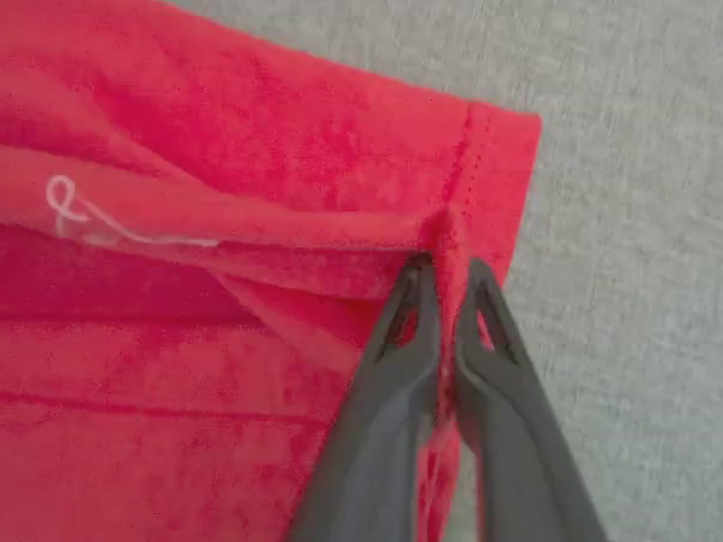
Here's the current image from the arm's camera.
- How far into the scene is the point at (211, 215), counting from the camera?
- Around 11.4 cm.
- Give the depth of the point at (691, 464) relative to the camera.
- 13.3 cm, roughly.
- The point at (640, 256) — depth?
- 13.7 cm or so.
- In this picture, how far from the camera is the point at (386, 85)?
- Somewhere near 13.3 cm.
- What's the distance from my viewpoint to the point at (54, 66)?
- Roughly 12.7 cm from the viewpoint.
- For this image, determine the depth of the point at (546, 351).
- That's 13.4 cm.
